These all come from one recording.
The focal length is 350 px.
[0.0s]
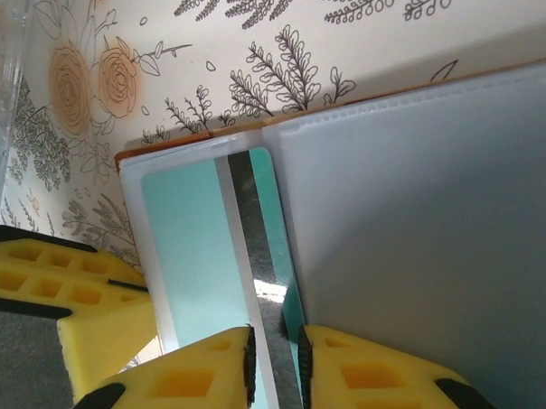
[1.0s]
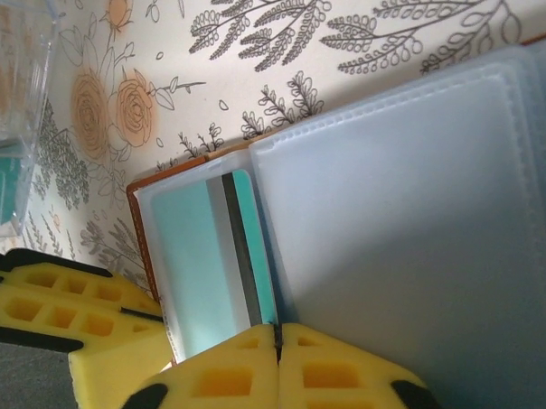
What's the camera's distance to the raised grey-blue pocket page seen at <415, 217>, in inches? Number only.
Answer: 2.7
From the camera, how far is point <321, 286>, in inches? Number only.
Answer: 3.4
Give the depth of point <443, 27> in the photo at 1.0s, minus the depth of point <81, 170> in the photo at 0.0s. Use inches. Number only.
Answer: -4.2
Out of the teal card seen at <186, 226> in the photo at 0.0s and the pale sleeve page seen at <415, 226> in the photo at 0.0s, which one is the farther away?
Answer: teal card
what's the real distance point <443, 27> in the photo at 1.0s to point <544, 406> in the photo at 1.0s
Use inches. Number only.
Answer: 2.7
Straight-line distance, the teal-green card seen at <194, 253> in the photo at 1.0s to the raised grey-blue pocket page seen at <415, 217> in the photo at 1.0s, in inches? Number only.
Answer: 2.9
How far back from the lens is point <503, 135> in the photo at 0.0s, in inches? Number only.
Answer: 2.4
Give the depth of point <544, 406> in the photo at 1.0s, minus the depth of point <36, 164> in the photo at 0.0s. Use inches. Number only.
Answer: -5.6
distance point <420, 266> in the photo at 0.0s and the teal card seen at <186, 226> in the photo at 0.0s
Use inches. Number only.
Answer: 2.8
